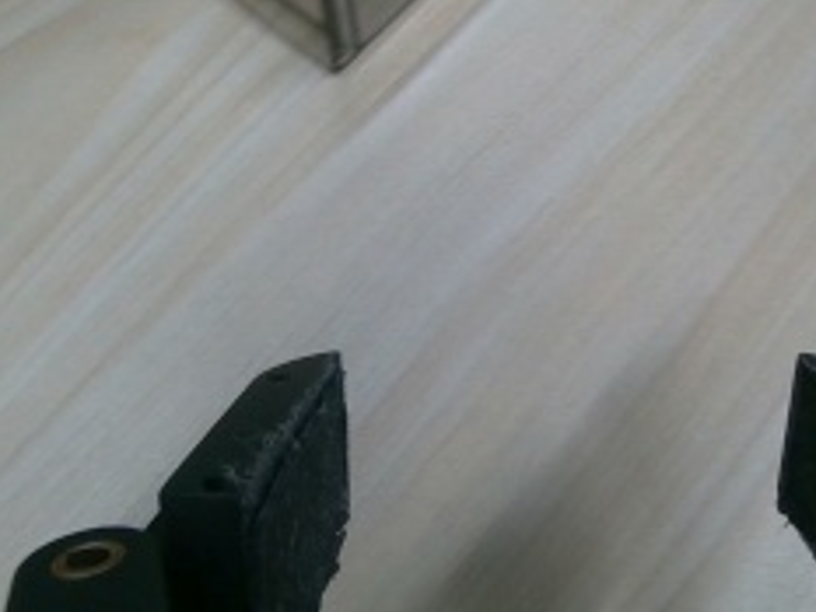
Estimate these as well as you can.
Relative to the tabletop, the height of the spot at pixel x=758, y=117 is 0.0 cm.
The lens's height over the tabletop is 14.4 cm.
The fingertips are 3.4 cm off the tabletop.
